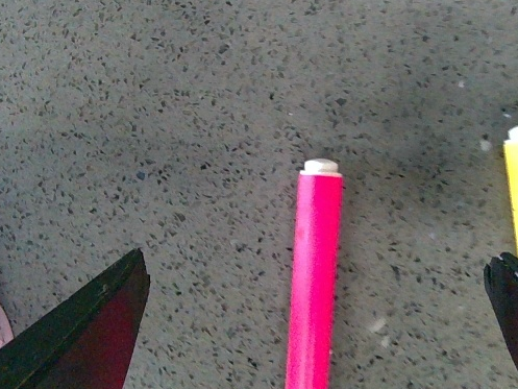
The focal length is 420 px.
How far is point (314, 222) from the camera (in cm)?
14.6
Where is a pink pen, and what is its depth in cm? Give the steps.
Location: (320, 180)
Opposite edges: (292, 287), (334, 289)
Apparent size = √((334 − 292)² + (289 − 287)²) = 42 px
True size ≈ 1.5 cm
Distance = focal length × true size ÷ apparent size = 420 × 1.5 ÷ 42 = 15.0 cm
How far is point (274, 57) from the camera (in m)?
0.161
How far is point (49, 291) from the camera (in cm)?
17.5
